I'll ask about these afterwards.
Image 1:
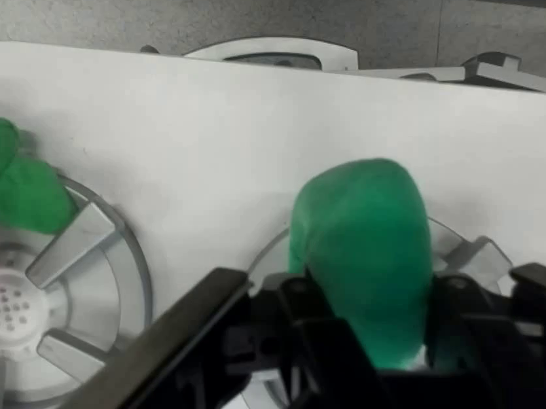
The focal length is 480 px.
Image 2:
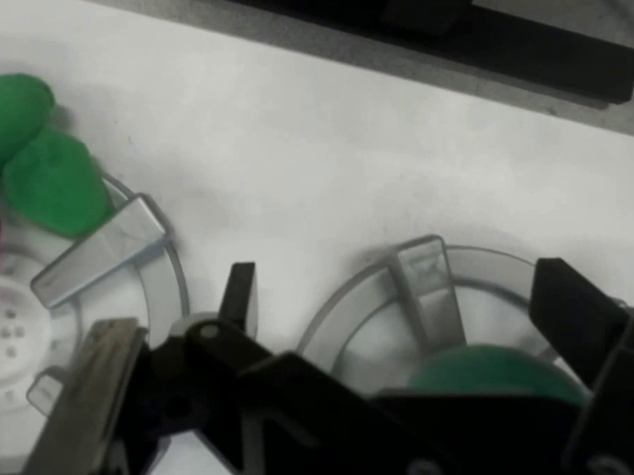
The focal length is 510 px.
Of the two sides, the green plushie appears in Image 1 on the left.
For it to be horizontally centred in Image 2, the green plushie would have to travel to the right.
